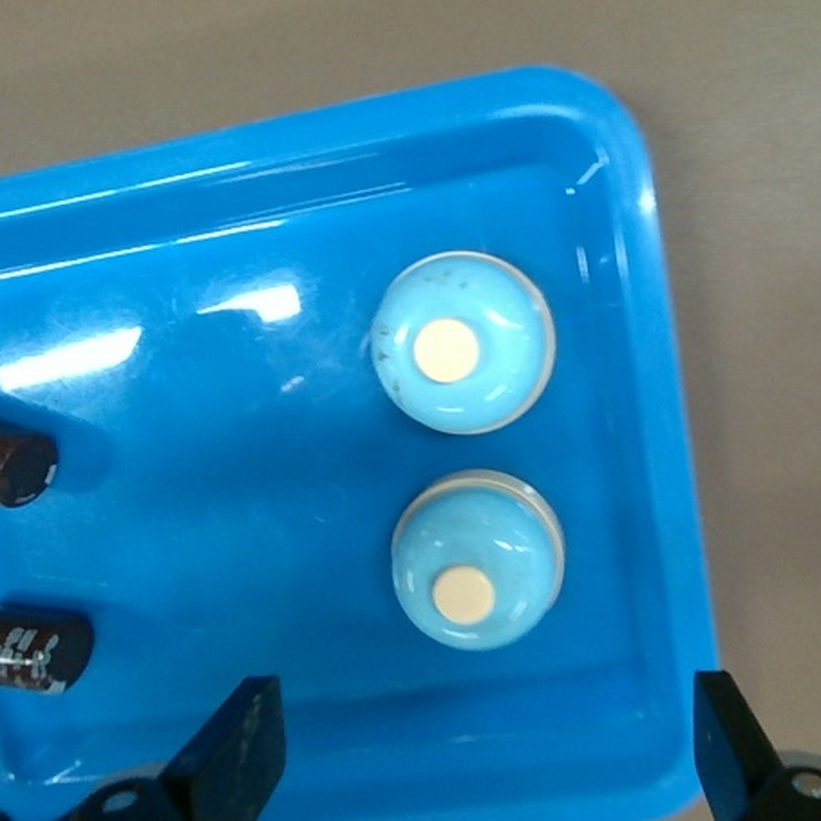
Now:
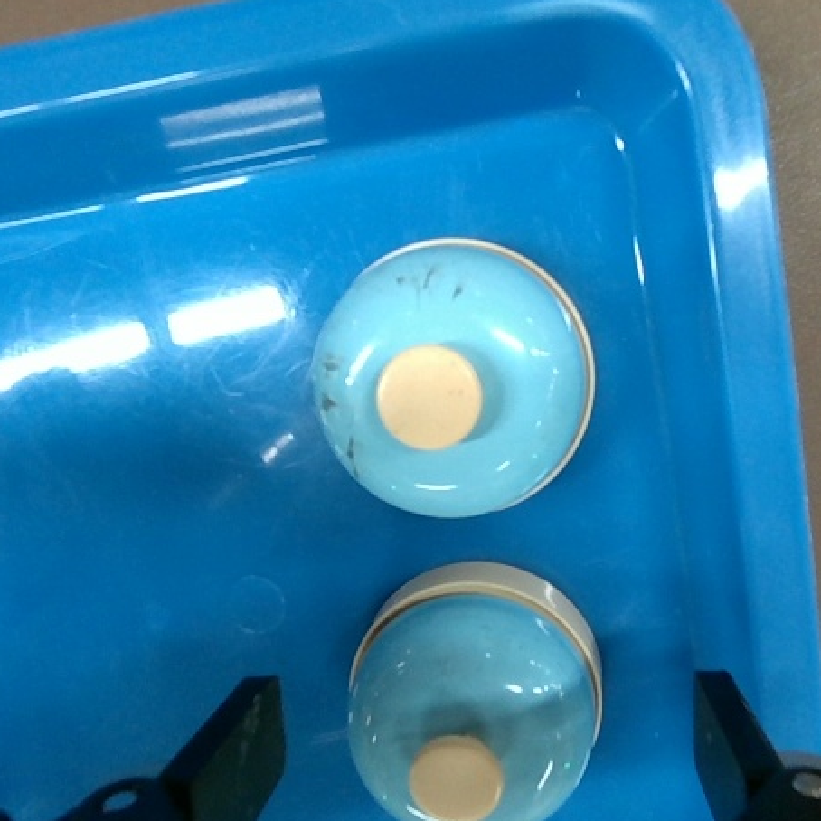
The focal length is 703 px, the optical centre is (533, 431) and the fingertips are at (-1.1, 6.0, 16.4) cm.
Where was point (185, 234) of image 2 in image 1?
[284, 248]
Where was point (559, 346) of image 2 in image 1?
[528, 321]
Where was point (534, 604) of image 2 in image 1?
[516, 494]
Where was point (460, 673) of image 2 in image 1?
[466, 531]
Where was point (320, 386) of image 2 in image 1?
[377, 345]
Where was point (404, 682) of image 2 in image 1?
[429, 537]
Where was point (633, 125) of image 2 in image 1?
[574, 179]
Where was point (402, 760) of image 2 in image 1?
[428, 583]
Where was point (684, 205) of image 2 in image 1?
[606, 231]
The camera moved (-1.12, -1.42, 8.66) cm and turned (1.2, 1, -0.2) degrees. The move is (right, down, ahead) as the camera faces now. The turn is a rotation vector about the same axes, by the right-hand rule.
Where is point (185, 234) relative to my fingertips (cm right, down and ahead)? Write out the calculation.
Same point in image 1: (284, 248)
Lens distortion: small
Without the rotation = (284, 248) rotated by (-1.2, -1, 0.2) degrees = (272, 262)
Parallax in x = 272 - 185 = 87 px
Pixels from centre = 272 - 533 = -261 px
Depth = (focal length * move right - pixels from centre * move ahead) / parallax = (703 * (-1.12) - (-261) * 8.66) / 87 = (-787.36 - (-2260.26)) / 87 = 1472.9 / 87 = 16.9 cm
Right of the camera = (x - centre x) * depth / focal length = (185 - 533) * 16.9 / 703 = -8.4 cm
Down from the camera = (y - centre y) * depth / focal length = (234 - 431) * 16.9 / 703 = -4.7 cm
Offset = (right, down, depth) - fingertips = (-8.4, -4.7, 16.9) - (-1.1, 6.0, 16.4) = (-7.3, -10.7, 0.5) cm
Between the fingers? no
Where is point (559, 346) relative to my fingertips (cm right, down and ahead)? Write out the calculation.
Same point in image 1: (528, 321)
Lens distortion: small
Without the rotation = (528, 321) rotated by (-1.2, -1, 0.2) degrees = (516, 336)
Parallax in x = 516 - 559 = -43 px
Pixels from centre = 516 - 533 = -17 px
Depth = (focal length * move right - pixels from centre * move ahead) / parallax = (703 * (-1.12) - (-17) * 8.66) / (-43) = (-787.36 - (-147.22)) / (-43) = -640.14 / (-43) = 14.9 cm
Right of the camera = (x - centre x) * depth / focal length = (559 - 533) * 14.9 / 703 = 0.6 cm
Down from the camera = (y - centre y) * depth / focal length = (346 - 431) * 14.9 / 703 = -1.8 cm
Offset = (right, down, depth) - fingertips = (0.6, -1.8, 14.9) - (-1.1, 6.0, 16.4) = (1.7, -7.8, -1.5) cm
Between the fingers? no
